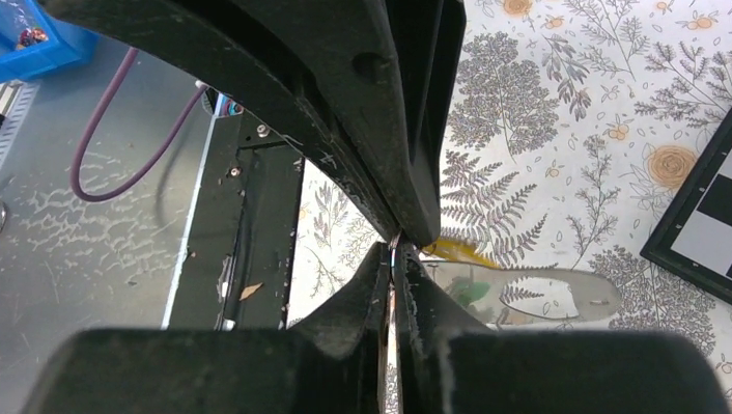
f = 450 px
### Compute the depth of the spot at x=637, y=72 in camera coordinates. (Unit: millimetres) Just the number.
391

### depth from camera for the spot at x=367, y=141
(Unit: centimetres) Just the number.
11.3

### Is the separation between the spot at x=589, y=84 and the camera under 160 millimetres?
No.

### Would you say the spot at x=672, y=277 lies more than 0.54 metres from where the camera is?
No.

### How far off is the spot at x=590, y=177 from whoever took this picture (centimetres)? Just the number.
36.6

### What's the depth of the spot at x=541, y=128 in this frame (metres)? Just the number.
0.400

